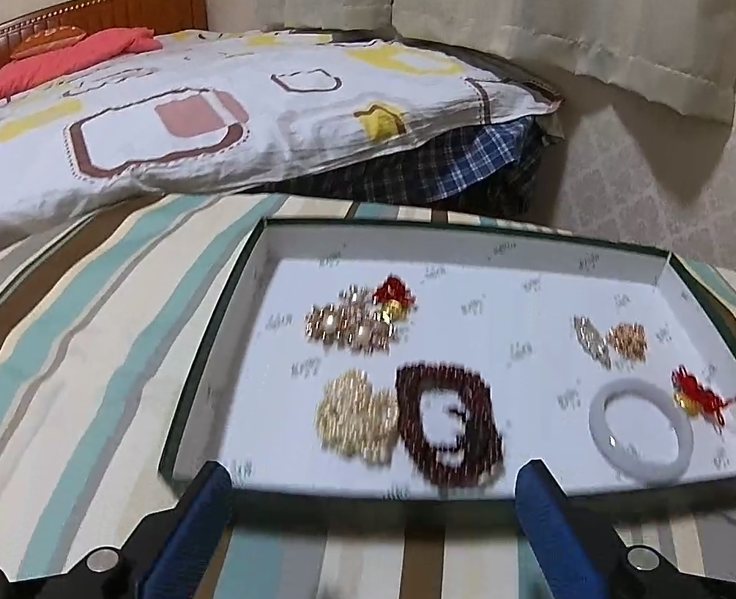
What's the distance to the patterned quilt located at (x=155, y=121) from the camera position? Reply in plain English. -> The camera sees the patterned quilt located at (x=155, y=121) at a depth of 22.3 inches.
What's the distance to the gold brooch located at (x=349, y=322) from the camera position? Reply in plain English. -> The camera sees the gold brooch located at (x=349, y=322) at a depth of 10.5 inches.
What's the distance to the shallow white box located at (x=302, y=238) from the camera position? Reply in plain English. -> The camera sees the shallow white box located at (x=302, y=238) at a depth of 12.9 inches.
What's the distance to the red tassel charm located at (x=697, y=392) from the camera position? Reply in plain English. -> The camera sees the red tassel charm located at (x=697, y=392) at a depth of 8.9 inches.
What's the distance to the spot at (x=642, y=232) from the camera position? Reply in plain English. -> The camera sees the spot at (x=642, y=232) at a depth of 33.0 inches.
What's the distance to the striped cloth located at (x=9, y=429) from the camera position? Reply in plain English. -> The camera sees the striped cloth located at (x=9, y=429) at a depth of 7.7 inches.
